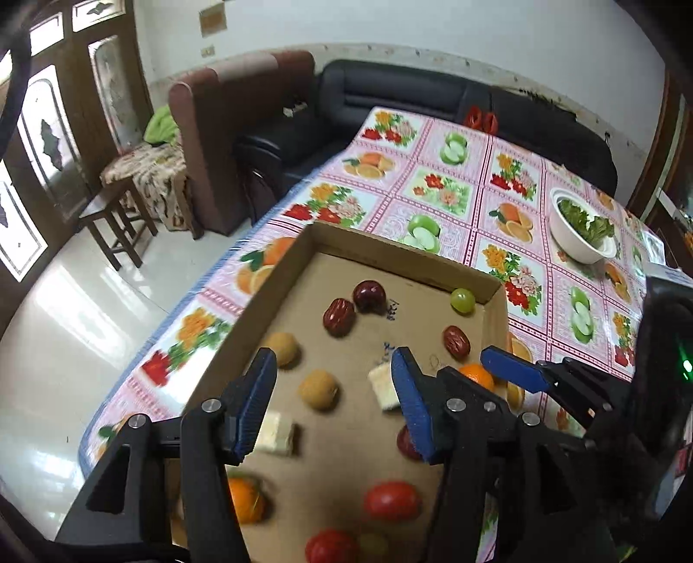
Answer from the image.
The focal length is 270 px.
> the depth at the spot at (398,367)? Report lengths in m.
~0.106 meters
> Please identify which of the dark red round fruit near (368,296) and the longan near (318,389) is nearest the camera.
The longan
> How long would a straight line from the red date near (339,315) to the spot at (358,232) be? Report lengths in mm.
~84 millimeters
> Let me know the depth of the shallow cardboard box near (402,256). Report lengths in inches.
~9.7 inches
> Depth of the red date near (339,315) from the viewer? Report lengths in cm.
~21.7 centimeters
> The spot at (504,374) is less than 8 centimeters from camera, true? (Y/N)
N
